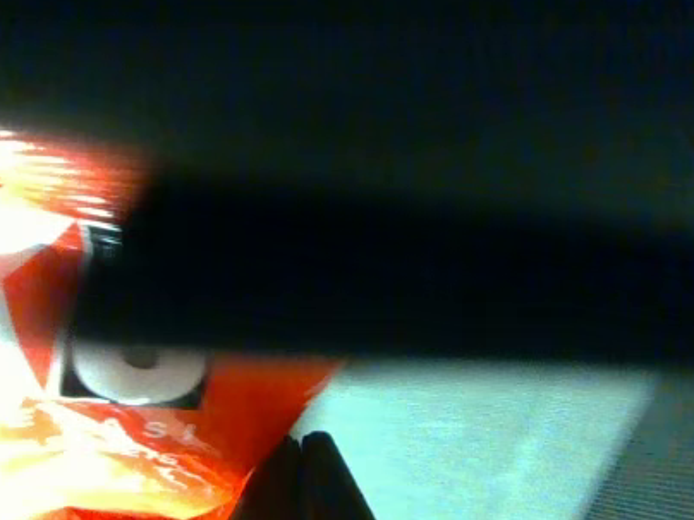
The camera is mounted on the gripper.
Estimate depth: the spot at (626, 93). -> In camera coordinates, the spot at (626, 93) has a depth of 9.3 cm.
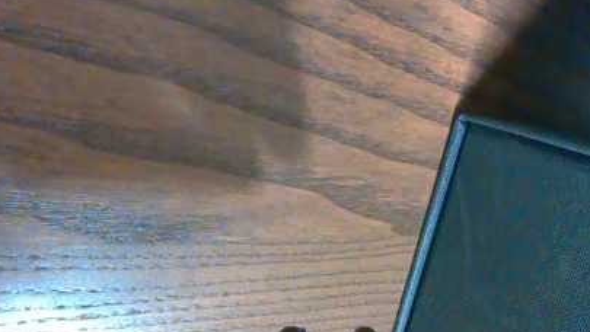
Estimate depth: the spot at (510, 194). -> In camera coordinates, the spot at (510, 194) has a depth of 12.8 cm.
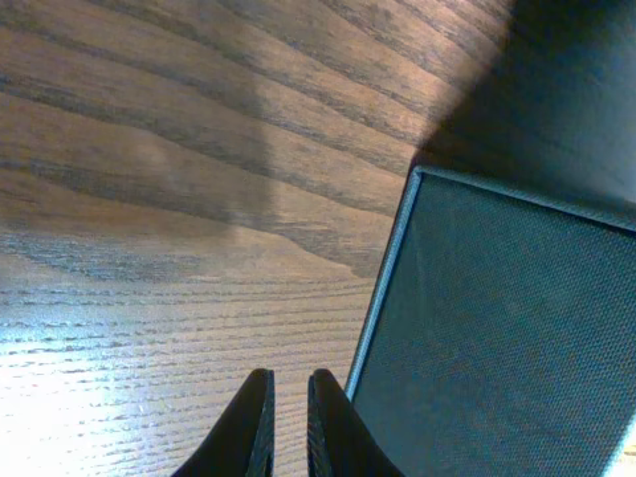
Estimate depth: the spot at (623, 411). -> In camera coordinates, the spot at (623, 411) has a depth of 10.0 cm.
